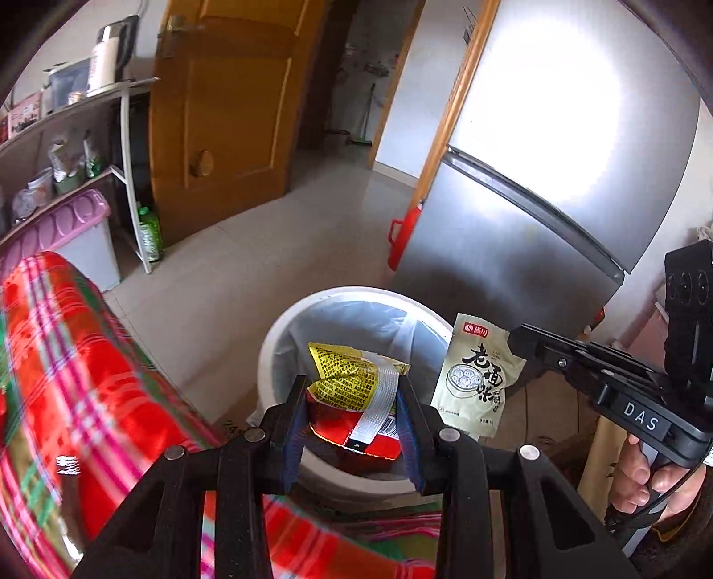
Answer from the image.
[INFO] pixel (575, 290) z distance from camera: 0.430m
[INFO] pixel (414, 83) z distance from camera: 1.605m
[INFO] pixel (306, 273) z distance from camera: 1.076m
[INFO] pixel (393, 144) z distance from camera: 2.040m
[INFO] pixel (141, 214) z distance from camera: 0.743m
